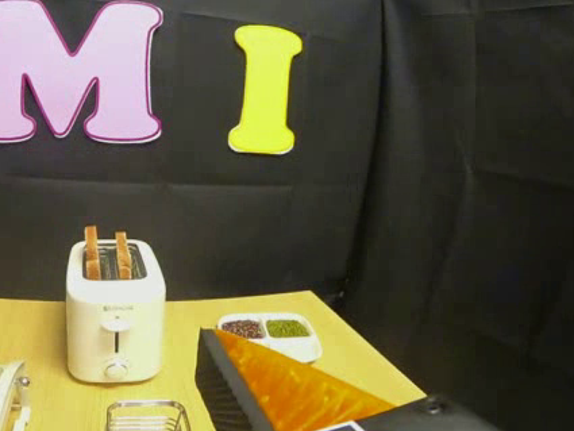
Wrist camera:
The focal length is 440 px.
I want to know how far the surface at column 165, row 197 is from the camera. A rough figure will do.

~82 centimetres

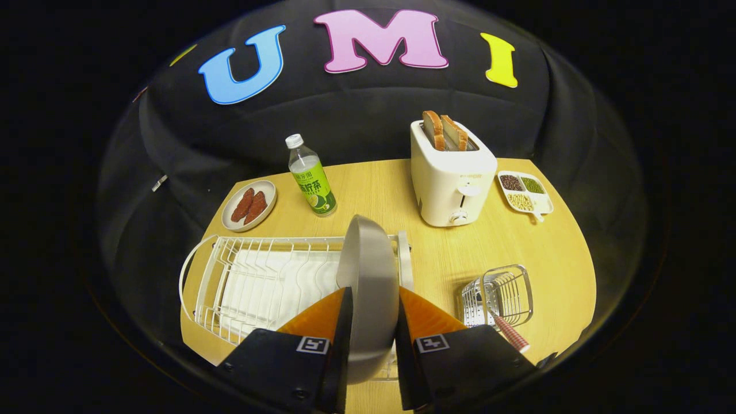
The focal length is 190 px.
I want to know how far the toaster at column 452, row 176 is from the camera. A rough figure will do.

~25 centimetres

